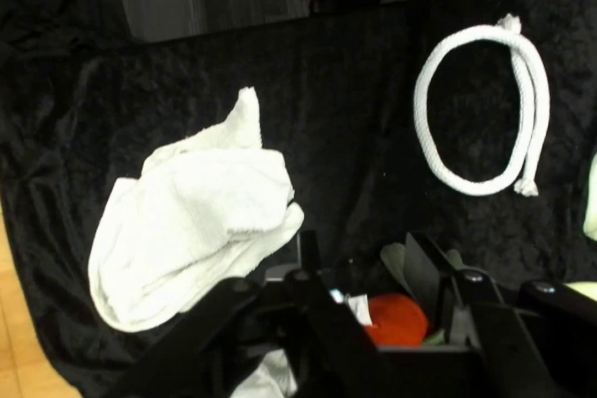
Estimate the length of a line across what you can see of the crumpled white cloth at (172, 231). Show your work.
Physical span ≈ 23.0 cm
Opposite edges: (89, 290), (282, 155)
Span in the image = sqrt((282 - 89)^2 + (290 - 155)^2) = 236 px
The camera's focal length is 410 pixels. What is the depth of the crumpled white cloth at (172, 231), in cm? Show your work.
Depth = focal length * physical span / span in the image = 410 * 23.0 / 236 = 40.0 cm
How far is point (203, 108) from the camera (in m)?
0.43
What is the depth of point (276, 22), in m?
0.44
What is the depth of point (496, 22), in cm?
45.3
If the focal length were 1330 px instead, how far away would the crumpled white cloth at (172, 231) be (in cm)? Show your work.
Depth = focal length * physical span / span in the image = 1330 * 23.0 / 236 = 129.6 cm
